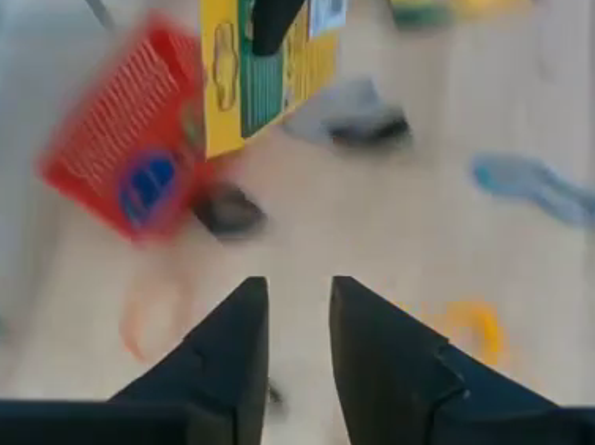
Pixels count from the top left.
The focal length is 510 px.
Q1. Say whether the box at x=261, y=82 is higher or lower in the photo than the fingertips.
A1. The box at x=261, y=82 is higher in the photo.

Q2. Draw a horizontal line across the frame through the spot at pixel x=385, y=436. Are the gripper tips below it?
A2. No.

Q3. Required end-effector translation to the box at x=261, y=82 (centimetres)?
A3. The box at x=261, y=82 is 0.6 cm to the left, 3.4 cm up and 11.5 cm forward.

